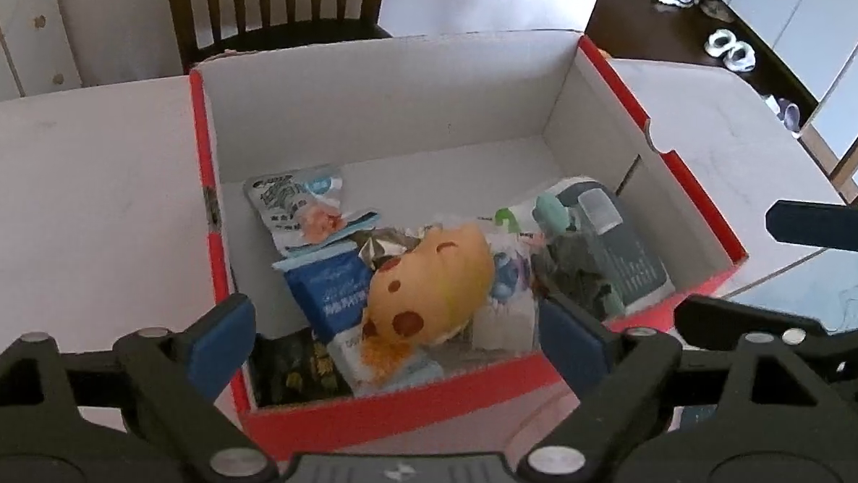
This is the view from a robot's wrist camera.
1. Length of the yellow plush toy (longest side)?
82 mm
